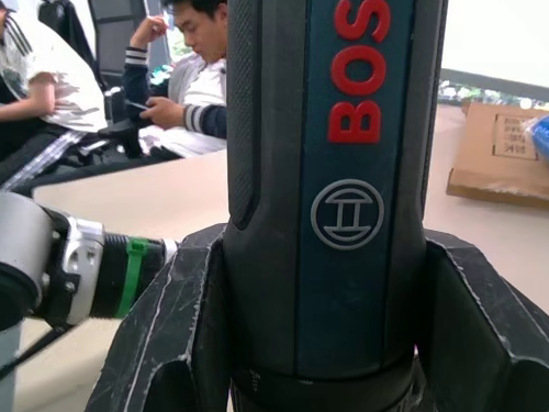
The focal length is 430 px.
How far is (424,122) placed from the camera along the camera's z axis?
0.06 m

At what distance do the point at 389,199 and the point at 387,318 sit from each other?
0.072 ft

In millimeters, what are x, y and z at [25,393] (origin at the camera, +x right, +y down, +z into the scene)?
(-180, 136, 321)

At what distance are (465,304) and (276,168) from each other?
1.38 inches

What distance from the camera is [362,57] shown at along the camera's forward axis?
0.196ft

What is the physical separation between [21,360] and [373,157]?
348 millimetres

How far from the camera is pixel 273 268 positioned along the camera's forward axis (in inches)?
2.78

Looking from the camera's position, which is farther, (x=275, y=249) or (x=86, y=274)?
(x=86, y=274)

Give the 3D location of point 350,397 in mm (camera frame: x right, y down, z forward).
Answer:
(14, 34, 77)

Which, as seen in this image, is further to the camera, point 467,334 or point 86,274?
point 86,274

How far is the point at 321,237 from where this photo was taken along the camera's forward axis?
67 millimetres

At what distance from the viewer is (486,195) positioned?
1.724 ft

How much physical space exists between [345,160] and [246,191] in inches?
0.66

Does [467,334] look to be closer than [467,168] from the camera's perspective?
Yes

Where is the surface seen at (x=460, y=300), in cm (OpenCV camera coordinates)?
(2.9, 1.5, 6.6)

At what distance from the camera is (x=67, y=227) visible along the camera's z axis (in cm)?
27.3

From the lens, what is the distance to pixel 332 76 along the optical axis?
0.06m

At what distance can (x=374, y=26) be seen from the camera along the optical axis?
0.194 feet

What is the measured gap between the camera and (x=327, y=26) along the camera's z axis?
0.192 feet

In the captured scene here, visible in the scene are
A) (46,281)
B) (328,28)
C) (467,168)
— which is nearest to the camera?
(328,28)

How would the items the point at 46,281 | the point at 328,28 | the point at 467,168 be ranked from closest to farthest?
the point at 328,28
the point at 46,281
the point at 467,168

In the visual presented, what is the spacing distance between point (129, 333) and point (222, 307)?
0.056 ft

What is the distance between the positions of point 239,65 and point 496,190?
527mm
